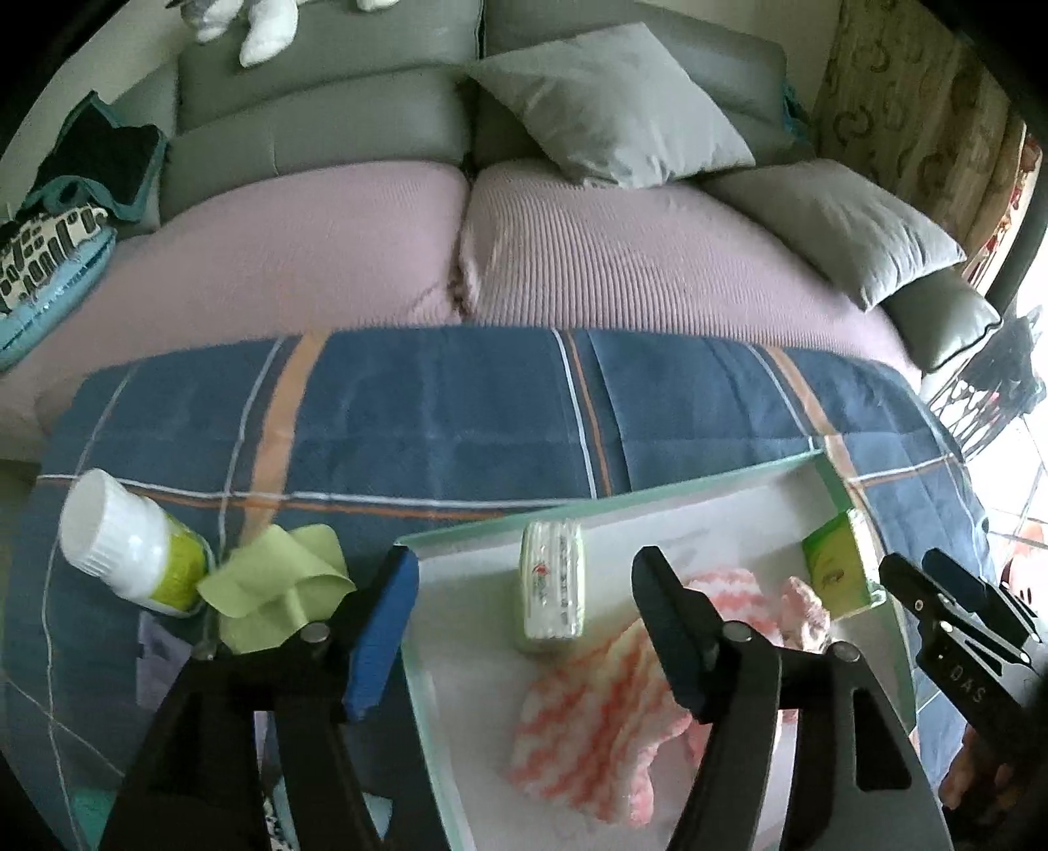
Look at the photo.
Between the light green cloth near (276, 582) and the mint-rimmed white tray near (655, 498), how far is it? Answer: 191 millimeters
what is distance of the white tissue pack near (554, 579) to the camera Answer: 141 millimeters
Does the white tissue pack near (554, 579) measure less than 60 millimeters from side to side? Answer yes or no. Answer: Yes
The light green cloth near (276, 582) vs the mint-rimmed white tray near (655, 498), which is nearer the lens? Answer: The light green cloth
